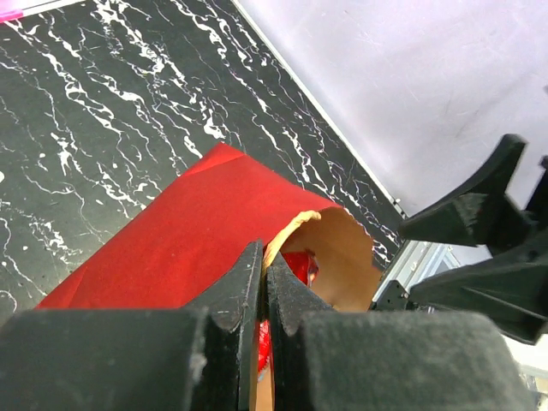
closest between the surface at [378, 265] and the surface at [357, 395] = the surface at [357, 395]
straight-line distance the surface at [378, 265] to the surface at [465, 74] = 366 mm
depth order the surface at [227, 289] vs the surface at [437, 284] - farther = the surface at [437, 284]
far object the surface at [465, 74] vs the surface at [369, 57] = the surface at [369, 57]
